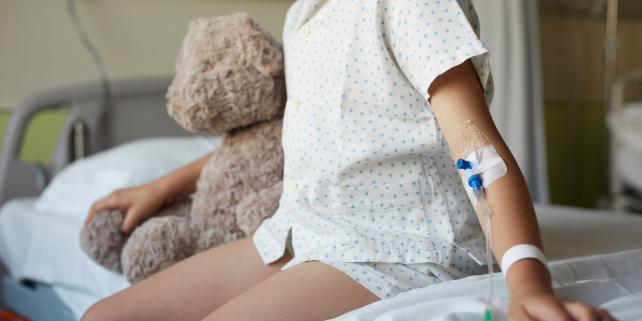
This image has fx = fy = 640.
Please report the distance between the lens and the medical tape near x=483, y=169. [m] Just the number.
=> 0.680
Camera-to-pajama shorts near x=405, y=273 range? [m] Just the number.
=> 0.784
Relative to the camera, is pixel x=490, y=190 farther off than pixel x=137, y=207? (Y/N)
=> N
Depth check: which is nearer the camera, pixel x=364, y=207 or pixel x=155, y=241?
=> pixel x=364, y=207
